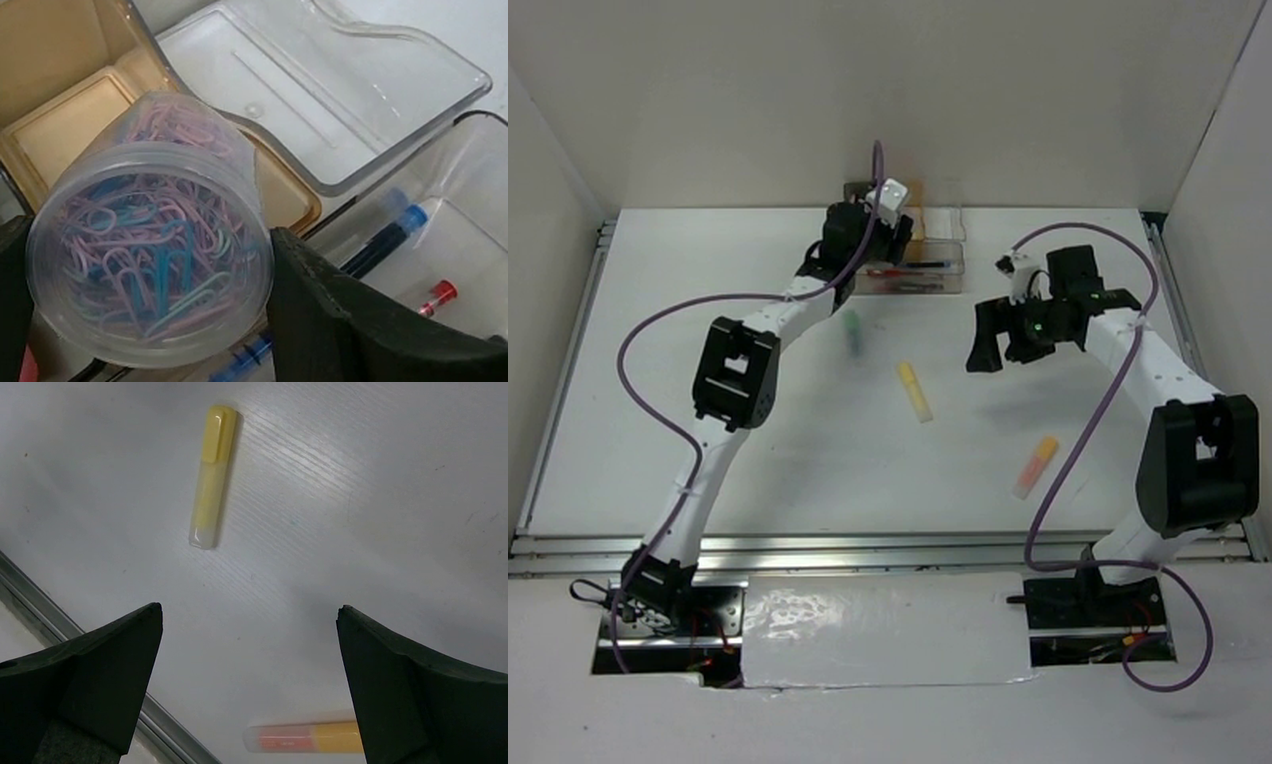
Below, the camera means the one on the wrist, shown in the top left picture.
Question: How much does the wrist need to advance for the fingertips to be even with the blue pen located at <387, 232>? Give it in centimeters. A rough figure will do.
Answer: 4

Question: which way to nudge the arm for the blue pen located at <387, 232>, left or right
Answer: right

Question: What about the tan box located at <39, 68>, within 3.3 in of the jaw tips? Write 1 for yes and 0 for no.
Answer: 0

